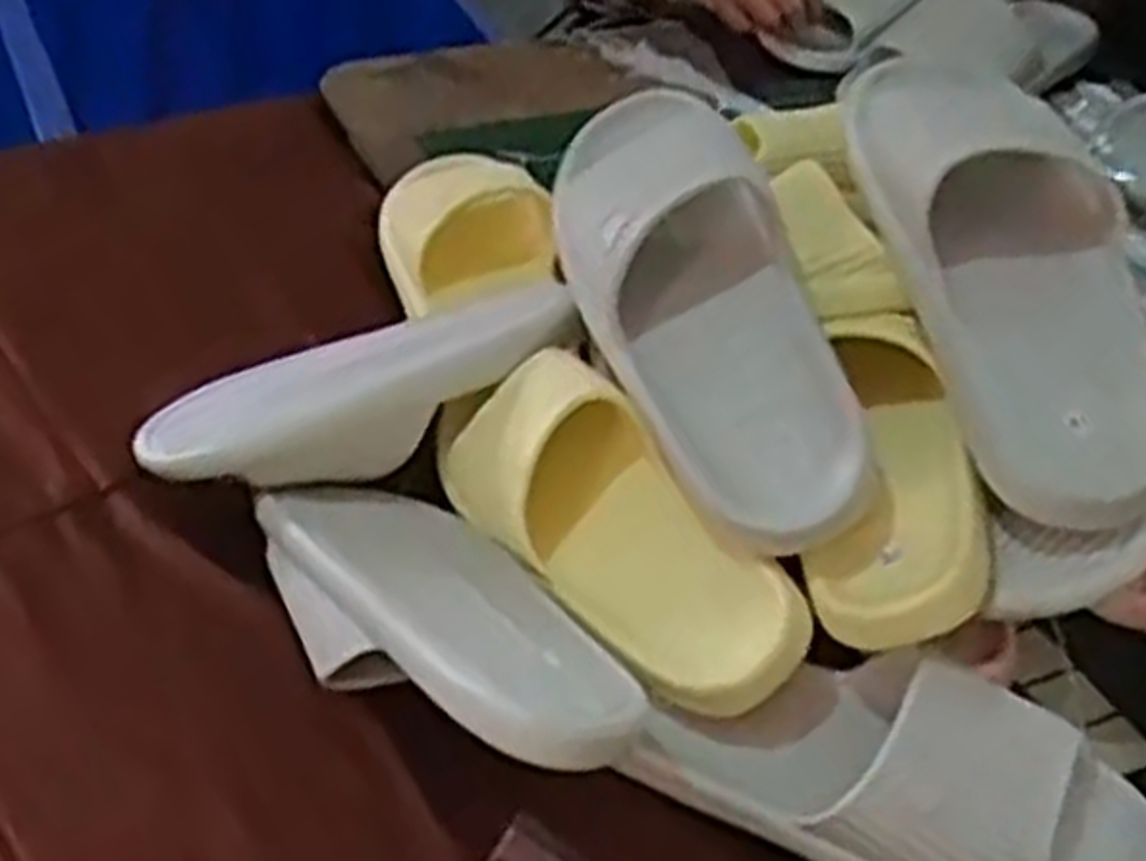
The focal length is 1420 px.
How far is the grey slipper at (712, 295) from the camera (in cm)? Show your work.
Edge pixels: (616, 101), (802, 551)
Physical span across the view ≈ 24.0 cm
Apparent span = sqrt((802 - 616)^2 + (551 - 101)^2) = 487 px
Depth = focal length * physical span / apparent span = 1420 * 24.0 / 487 = 70.0 cm
